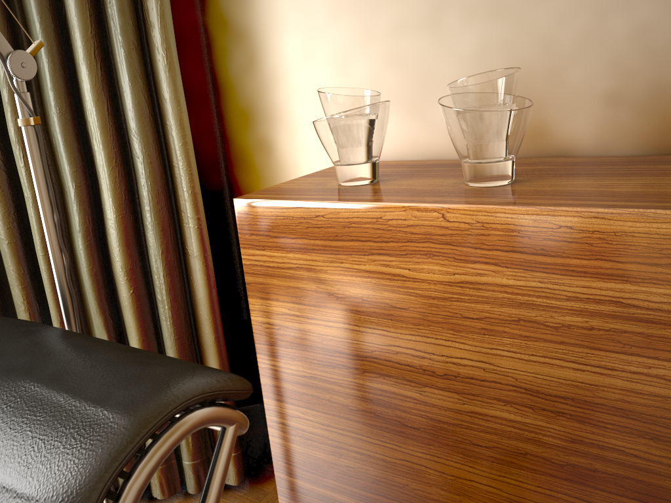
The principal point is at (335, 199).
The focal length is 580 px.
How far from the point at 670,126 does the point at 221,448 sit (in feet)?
3.15

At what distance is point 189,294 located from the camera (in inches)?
63.7

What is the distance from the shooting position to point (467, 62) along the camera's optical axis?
126 centimetres

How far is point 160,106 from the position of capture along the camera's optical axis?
1.49 m

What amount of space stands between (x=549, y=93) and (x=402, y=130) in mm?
348

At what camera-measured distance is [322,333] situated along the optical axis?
3.55 feet

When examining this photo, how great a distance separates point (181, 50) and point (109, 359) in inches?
45.5

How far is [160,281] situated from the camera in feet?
5.00

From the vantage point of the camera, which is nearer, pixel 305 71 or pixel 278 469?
pixel 278 469

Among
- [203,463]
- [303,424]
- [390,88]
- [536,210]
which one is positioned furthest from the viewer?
[203,463]

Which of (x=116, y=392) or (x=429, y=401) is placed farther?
(x=429, y=401)

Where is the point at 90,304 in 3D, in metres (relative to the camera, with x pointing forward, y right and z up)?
(1.52, -0.64, -0.27)

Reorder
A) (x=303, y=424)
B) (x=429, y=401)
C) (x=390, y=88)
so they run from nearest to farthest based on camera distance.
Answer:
(x=429, y=401) < (x=303, y=424) < (x=390, y=88)

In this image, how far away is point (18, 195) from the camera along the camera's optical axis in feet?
4.99

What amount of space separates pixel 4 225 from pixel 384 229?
3.51ft

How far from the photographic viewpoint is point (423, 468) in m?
1.02

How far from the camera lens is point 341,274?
1.03 metres

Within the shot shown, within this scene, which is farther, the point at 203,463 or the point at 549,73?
the point at 203,463

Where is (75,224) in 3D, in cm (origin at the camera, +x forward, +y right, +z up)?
(148, -66, -6)

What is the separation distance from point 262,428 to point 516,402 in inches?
48.4

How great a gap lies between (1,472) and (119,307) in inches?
41.2

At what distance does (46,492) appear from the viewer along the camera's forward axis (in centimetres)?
54

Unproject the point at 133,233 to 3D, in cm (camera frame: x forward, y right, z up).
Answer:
(151, -53, -9)
